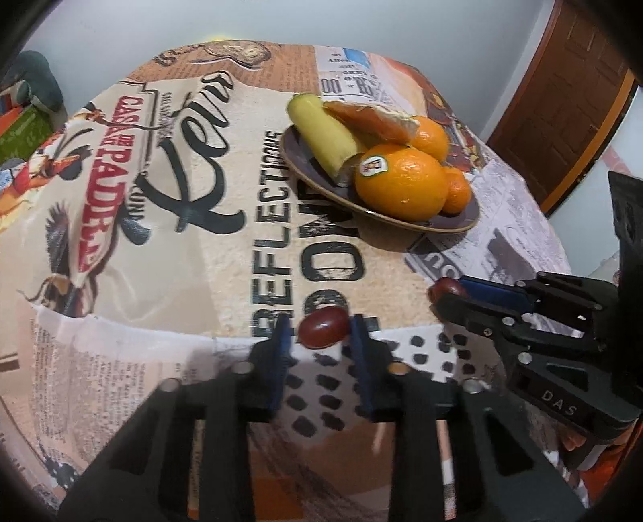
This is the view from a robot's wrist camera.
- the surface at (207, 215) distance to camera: 15.1 cm
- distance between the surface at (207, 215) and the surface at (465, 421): 17.3 cm
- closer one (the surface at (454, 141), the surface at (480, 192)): The surface at (480, 192)
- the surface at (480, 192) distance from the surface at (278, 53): 43.2 cm
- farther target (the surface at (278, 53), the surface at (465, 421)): The surface at (278, 53)
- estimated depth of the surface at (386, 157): 13.3 cm
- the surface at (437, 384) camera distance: 6.6 cm
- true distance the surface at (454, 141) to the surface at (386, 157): 28.5 cm
